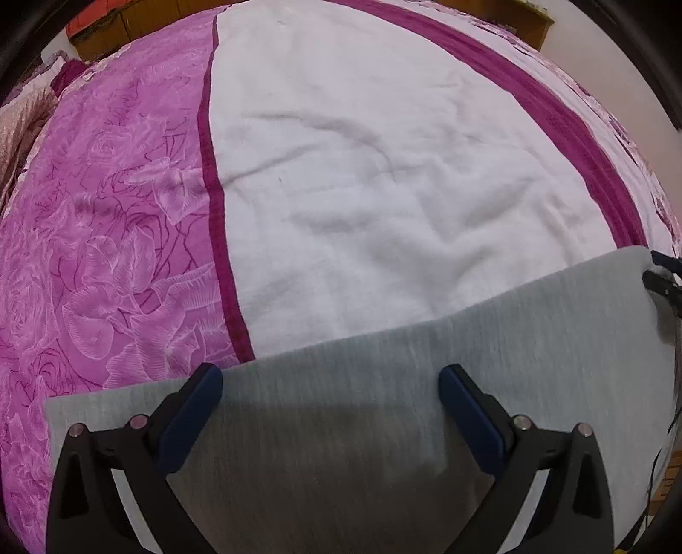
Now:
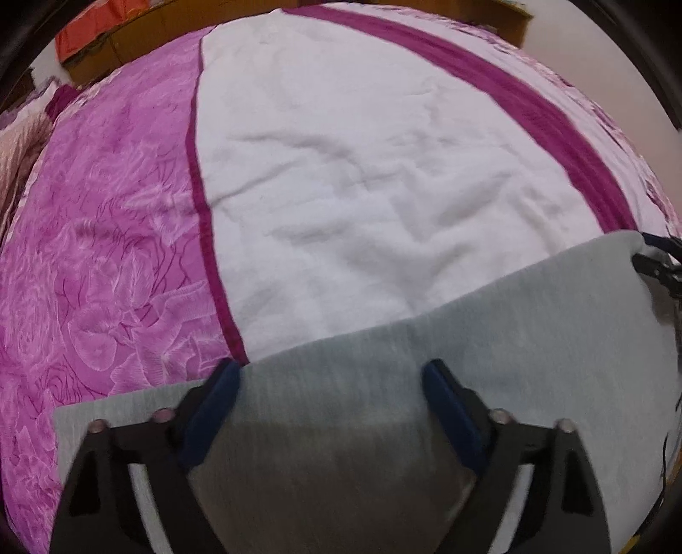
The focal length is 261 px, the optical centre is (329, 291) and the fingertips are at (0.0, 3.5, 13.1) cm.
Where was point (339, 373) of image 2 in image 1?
[355, 374]
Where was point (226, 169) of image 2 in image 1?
[241, 148]
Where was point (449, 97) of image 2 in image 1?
[475, 93]
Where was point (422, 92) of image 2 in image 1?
[447, 85]
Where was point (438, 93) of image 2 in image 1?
[463, 88]
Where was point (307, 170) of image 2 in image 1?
[329, 155]
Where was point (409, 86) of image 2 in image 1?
[435, 78]
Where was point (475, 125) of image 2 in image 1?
[500, 124]
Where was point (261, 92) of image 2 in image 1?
[279, 71]
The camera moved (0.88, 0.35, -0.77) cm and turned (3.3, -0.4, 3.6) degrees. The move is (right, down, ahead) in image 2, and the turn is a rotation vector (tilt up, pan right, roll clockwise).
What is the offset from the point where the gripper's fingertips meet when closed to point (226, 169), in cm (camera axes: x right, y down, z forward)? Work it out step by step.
Match in image 1: (241, 148)
Lens distortion: too large to triangulate
Depth by eye ≈ 14.1 cm
Right of the camera ≈ -6.4 cm
Down from the camera ≈ -7.6 cm
Offset = (right, down, depth) − fingertips = (-6.4, -7.6, 14.1) − (0.0, 3.5, 13.1) = (-6.4, -11.1, 1.0) cm
If I closed now, would that point be between the fingertips? no
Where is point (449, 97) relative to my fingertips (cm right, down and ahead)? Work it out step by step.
Match in image 1: (475, 93)
Lens distortion: too large to triangulate
Depth by eye ≈ 17.1 cm
Right of the camera ≈ 11.0 cm
Down from the camera ≈ -17.8 cm
Offset = (right, down, depth) − fingertips = (11.0, -17.8, 17.1) − (0.0, 3.5, 13.1) = (11.0, -21.3, 4.0) cm
If I closed now, would that point be between the fingertips? no
